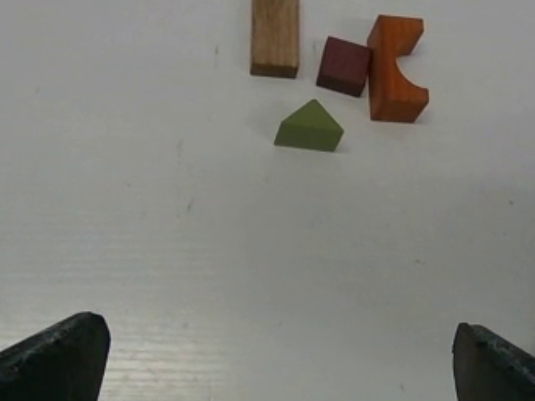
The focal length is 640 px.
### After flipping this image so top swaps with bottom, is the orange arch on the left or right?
right

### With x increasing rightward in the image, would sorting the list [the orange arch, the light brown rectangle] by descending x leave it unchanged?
yes

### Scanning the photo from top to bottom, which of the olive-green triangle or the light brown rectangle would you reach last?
the olive-green triangle

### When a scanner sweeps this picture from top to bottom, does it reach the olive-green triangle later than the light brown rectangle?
yes

